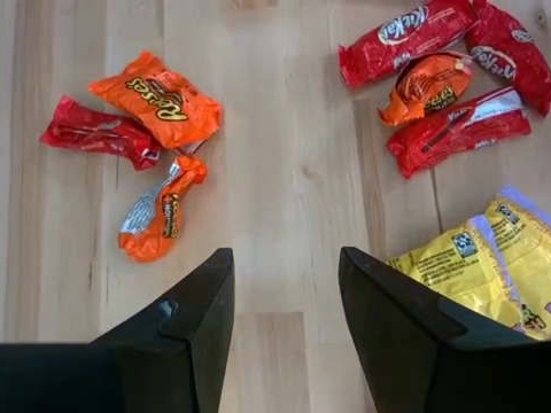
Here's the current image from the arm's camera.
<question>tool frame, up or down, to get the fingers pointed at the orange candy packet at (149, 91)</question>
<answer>up</answer>
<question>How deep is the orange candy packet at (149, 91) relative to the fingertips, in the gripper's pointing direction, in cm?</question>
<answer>approximately 16.1 centimetres</answer>
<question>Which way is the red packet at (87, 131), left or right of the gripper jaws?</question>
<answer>left</answer>
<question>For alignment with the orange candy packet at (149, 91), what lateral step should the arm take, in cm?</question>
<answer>8.5 centimetres to the left</answer>
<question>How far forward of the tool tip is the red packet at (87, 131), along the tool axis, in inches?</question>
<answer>approximately 6.2 inches</answer>
